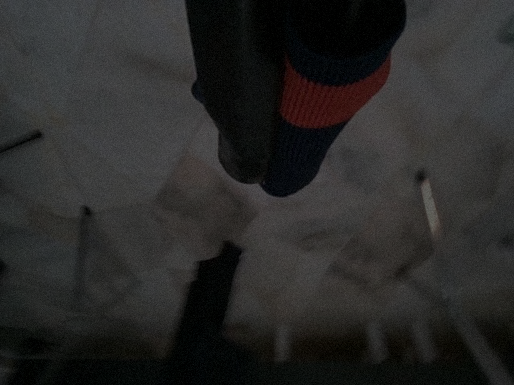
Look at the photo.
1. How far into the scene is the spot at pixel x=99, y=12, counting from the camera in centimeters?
69.5 centimeters.
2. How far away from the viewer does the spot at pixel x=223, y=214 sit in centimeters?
101.0 centimeters.
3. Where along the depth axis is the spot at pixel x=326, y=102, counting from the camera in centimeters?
6.1 centimeters.
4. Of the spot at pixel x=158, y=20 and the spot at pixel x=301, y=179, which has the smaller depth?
The spot at pixel x=301, y=179.
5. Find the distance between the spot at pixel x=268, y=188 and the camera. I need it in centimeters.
9.9 centimeters.
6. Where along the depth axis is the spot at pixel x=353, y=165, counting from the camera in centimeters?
88.3 centimeters.
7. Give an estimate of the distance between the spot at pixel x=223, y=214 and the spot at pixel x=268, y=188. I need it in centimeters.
91.9 centimeters.
